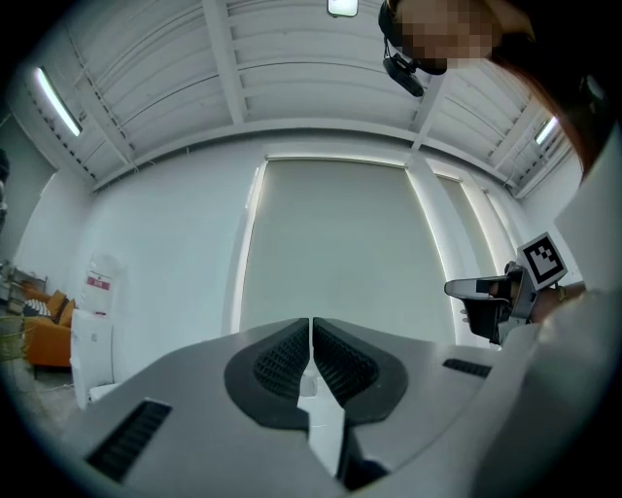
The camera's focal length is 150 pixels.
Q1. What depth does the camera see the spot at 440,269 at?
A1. 100.7 cm

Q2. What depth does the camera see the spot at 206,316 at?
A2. 67.0 cm

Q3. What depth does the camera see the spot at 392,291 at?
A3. 93.2 cm

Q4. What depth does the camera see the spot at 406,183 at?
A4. 141.1 cm

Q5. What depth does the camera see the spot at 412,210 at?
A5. 124.5 cm

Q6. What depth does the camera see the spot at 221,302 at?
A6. 70.4 cm

